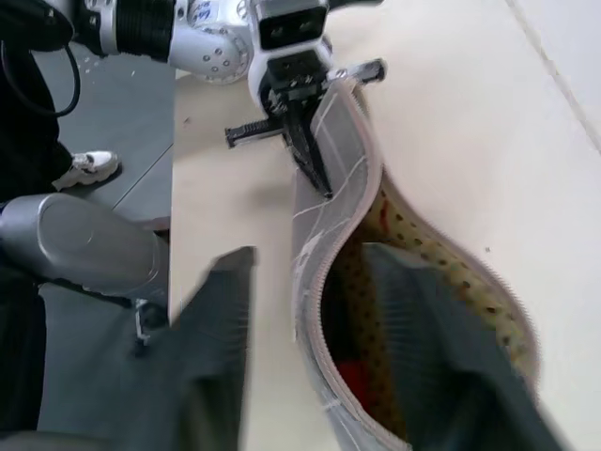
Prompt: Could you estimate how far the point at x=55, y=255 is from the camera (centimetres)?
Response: 37.4 cm.

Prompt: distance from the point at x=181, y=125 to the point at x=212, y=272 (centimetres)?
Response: 30.1 cm.

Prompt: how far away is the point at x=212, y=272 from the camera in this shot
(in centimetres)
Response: 8.0 cm.

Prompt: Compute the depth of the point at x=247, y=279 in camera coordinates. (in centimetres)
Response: 8.3 cm.

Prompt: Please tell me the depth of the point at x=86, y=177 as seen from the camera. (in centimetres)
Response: 122.8 cm.

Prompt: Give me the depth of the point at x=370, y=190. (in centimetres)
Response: 15.6 cm.

